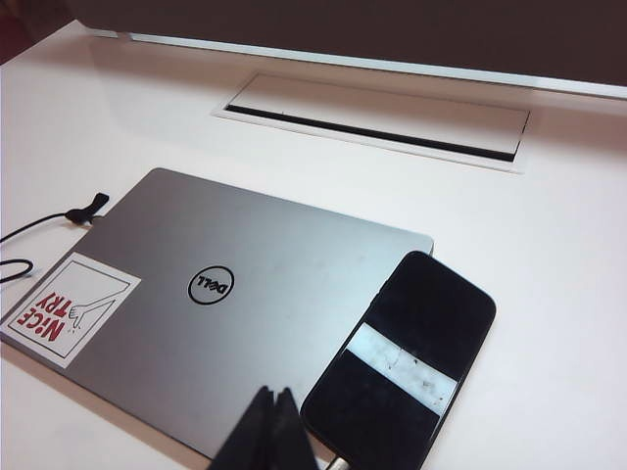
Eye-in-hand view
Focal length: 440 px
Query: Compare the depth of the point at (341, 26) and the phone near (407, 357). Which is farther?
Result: The point at (341, 26).
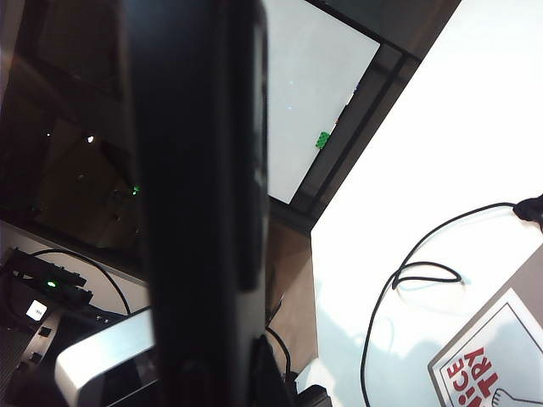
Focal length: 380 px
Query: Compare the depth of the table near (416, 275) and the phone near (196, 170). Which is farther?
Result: The table.
